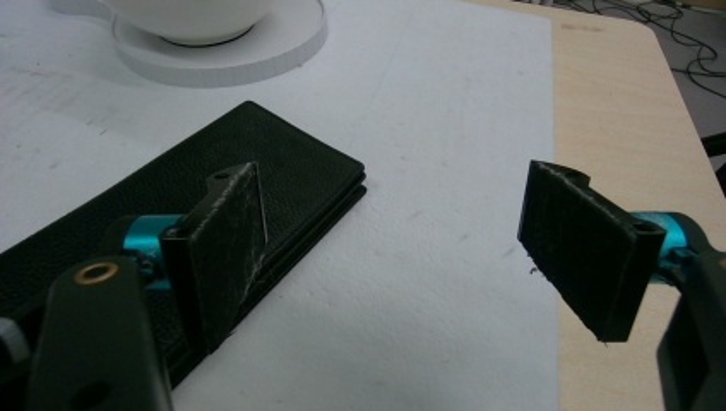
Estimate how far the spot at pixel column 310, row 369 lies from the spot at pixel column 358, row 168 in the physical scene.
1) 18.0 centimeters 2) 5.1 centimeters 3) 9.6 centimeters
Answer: 3) 9.6 centimeters
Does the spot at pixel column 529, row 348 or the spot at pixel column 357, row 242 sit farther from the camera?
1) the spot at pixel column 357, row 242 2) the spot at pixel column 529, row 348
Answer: 1) the spot at pixel column 357, row 242
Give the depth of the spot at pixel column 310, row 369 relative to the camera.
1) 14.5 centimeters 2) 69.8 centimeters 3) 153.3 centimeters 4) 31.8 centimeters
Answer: 1) 14.5 centimeters
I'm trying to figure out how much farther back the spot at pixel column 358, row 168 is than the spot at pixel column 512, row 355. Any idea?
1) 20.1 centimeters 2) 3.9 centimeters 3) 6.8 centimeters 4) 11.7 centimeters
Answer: 2) 3.9 centimeters
